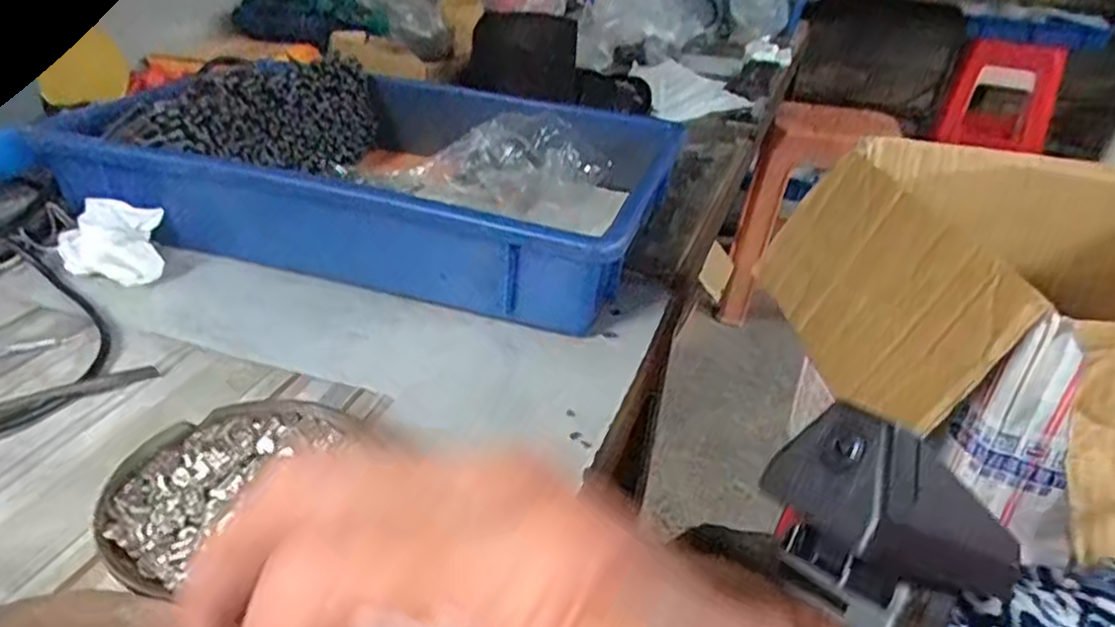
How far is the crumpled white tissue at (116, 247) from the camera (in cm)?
48.9
